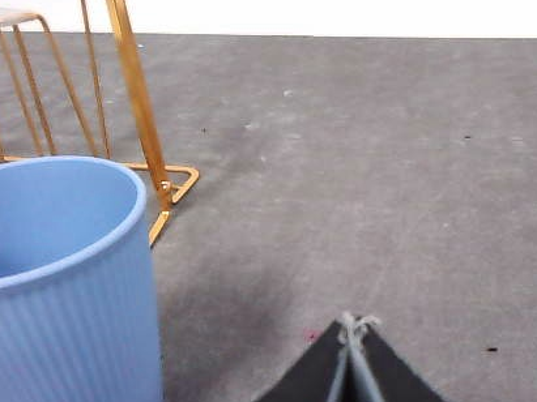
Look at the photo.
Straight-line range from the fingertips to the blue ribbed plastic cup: 4.2in.
